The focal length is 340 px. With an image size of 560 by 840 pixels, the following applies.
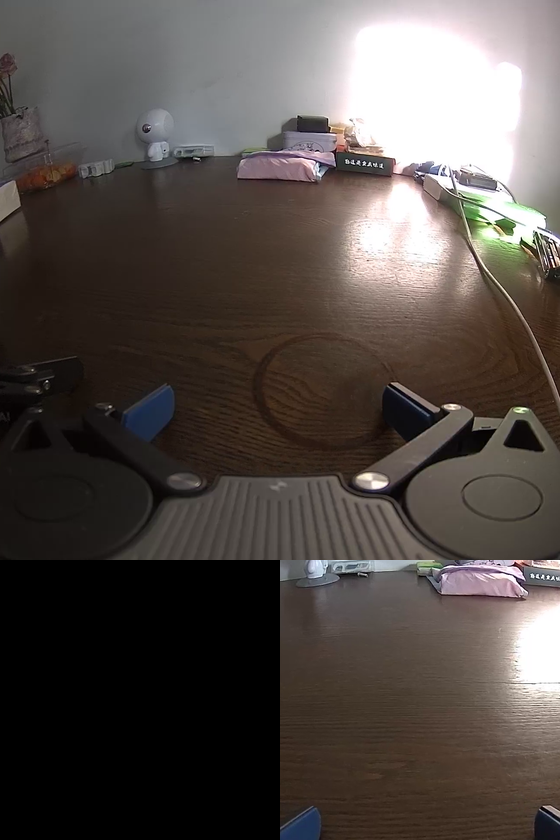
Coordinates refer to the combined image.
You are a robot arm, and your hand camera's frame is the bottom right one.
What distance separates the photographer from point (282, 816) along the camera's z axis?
157mm

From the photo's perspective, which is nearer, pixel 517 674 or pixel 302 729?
pixel 302 729

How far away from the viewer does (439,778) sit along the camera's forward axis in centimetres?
18.1

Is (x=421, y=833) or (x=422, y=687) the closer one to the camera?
(x=421, y=833)

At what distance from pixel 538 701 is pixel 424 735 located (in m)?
0.095

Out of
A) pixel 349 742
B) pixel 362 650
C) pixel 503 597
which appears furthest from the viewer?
pixel 503 597

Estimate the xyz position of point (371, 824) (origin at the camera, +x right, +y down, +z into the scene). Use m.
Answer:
(-0.024, 0.060, 0.154)

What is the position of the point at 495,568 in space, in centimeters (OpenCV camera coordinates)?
(11.8, -21.1, 50.1)

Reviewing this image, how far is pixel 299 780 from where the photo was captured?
0.587ft

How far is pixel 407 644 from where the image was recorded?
1.087 feet

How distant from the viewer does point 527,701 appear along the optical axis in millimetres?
246

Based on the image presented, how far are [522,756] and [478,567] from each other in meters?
0.392

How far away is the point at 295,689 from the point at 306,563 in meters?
0.413

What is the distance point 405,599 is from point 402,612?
6.0cm

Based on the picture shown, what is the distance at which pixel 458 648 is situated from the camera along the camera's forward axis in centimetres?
32.2

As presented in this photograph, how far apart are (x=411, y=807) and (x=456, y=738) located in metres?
0.061

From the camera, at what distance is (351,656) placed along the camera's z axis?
1.019ft

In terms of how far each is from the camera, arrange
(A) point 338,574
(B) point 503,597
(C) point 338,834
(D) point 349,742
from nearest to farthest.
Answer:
(C) point 338,834, (D) point 349,742, (B) point 503,597, (A) point 338,574

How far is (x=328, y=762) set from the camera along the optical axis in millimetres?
192

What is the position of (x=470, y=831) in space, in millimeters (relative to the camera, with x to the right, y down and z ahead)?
(24, 62, 150)

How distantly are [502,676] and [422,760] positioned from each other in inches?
4.80

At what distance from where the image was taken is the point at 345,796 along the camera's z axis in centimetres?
17.0

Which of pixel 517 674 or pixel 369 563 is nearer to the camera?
pixel 517 674
